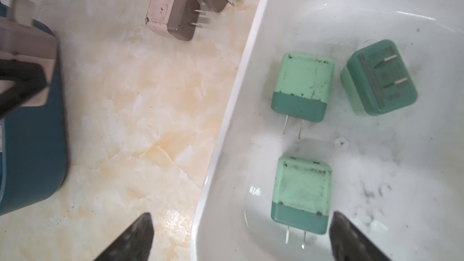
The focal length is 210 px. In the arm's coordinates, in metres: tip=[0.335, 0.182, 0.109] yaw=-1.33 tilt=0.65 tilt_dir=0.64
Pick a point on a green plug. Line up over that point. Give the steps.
Green plug: at (378, 84)
Where the gripper would land: (270, 195)
Error right in the picture: about 0.073 m
Error up in the picture: about 0.073 m
Picture right, in the arm's axes = (cos(yaw), sin(yaw)) = (cos(-1.33), sin(-1.33)) = (0.238, -0.971)
Picture up, in the arm's axes = (-sin(yaw), cos(yaw)) = (0.971, 0.238)
Move = error right * picture right + error up * picture up = 0.073 * (0.238, -0.971) + 0.073 * (0.971, 0.238) = (0.088, -0.054) m
Goal = tip + move = (0.335, 0.182) + (0.088, -0.054) = (0.423, 0.128) m
Distance to move = sqrt(0.088^2 + (-0.054)^2) = 0.103 m
Lined up before moving (within 0.02 m)? 0.103 >= 0.02, so no
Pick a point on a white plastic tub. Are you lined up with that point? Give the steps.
White plastic tub: at (437, 167)
Where the gripper would land: (270, 195)
Error right in the picture: about 0.124 m
Error up in the picture: about 0.022 m
Picture right, in the arm's axes = (cos(yaw), sin(yaw)) = (cos(-1.33), sin(-1.33)) = (0.238, -0.971)
Picture up, in the arm's axes = (-sin(yaw), cos(yaw)) = (0.971, 0.238)
Move = error right * picture right + error up * picture up = 0.124 * (0.238, -0.971) + 0.022 * (0.971, 0.238) = (0.051, -0.115) m
Goal = tip + move = (0.335, 0.182) + (0.051, -0.115) = (0.386, 0.067) m
Distance to move = sqrt(0.051^2 + (-0.115)^2) = 0.126 m
Lined up (within 0.02 m)? 0.126 >= 0.02, so no
